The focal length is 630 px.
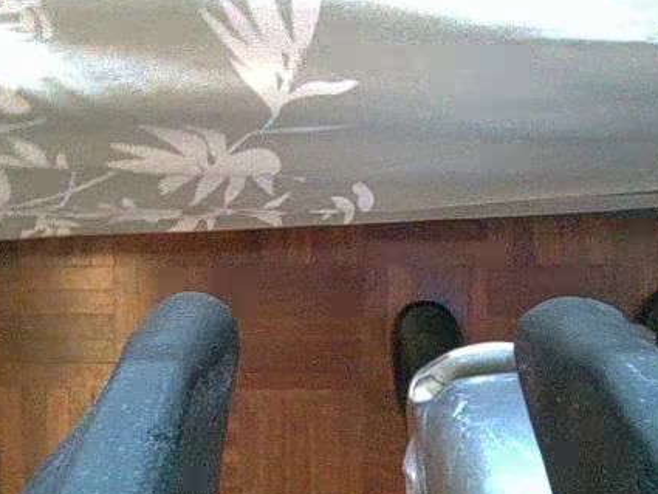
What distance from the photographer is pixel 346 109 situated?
255 mm

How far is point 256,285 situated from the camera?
0.662 meters

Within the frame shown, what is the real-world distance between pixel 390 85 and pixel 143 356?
191mm

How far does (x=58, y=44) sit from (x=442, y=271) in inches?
18.94

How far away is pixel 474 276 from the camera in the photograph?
2.135ft

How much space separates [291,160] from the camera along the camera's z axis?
29.9 cm

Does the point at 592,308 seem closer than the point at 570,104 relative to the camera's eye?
Yes

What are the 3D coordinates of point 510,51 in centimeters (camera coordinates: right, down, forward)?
(6.7, -7.2, 23.3)

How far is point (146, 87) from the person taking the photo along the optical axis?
0.810 feet

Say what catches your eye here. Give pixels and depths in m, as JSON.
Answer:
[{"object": "parquet floor", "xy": [301, 463], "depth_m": 0.653}]

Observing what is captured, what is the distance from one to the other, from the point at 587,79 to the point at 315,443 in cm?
50.9

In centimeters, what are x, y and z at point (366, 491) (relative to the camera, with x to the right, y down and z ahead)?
(3.9, 26.3, 64.8)

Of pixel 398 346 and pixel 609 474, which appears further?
pixel 398 346

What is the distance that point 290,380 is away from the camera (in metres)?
0.657

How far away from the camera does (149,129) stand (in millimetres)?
268

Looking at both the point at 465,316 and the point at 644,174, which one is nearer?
the point at 644,174

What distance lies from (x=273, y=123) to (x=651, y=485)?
22.5 centimetres

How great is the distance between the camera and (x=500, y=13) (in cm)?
22.5
